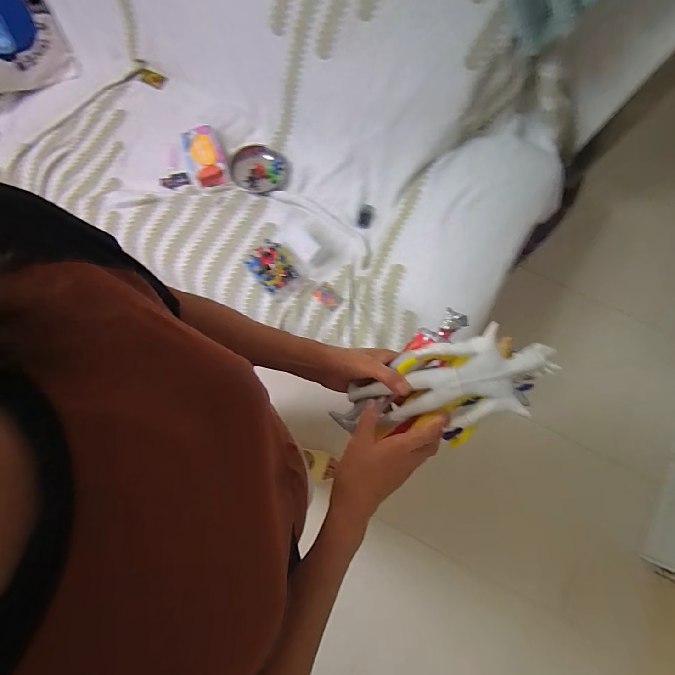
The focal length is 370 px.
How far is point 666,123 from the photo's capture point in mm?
1356

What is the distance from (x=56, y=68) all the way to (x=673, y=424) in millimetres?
2637

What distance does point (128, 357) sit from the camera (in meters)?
0.229

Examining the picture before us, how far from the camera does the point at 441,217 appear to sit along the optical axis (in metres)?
1.017

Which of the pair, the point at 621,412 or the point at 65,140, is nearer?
the point at 65,140

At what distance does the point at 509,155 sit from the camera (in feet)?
3.411

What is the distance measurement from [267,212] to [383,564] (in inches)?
76.02

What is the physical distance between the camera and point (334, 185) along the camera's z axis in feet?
3.940

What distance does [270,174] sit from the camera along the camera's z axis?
120.0cm

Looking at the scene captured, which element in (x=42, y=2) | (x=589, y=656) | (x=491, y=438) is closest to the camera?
(x=42, y=2)

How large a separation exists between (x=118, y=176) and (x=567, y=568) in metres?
2.336

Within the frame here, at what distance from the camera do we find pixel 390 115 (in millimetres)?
1051

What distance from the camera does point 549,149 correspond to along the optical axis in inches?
41.59

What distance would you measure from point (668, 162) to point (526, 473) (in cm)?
147.5

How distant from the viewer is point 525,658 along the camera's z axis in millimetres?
1562

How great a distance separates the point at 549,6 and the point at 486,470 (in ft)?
6.262

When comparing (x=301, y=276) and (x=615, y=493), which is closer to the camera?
(x=301, y=276)

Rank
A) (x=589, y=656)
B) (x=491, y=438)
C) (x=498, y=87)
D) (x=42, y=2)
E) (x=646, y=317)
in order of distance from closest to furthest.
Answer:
1. (x=498, y=87)
2. (x=42, y=2)
3. (x=589, y=656)
4. (x=646, y=317)
5. (x=491, y=438)

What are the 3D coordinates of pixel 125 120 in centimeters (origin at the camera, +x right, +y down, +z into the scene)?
(-71.2, -72.6, 123.1)

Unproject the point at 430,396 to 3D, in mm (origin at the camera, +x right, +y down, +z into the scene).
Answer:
(109, 69, 429)

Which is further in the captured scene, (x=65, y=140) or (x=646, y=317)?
(x=646, y=317)

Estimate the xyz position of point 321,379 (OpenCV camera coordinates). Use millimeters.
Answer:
(-22, 56, 485)

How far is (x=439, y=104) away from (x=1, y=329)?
113.7cm
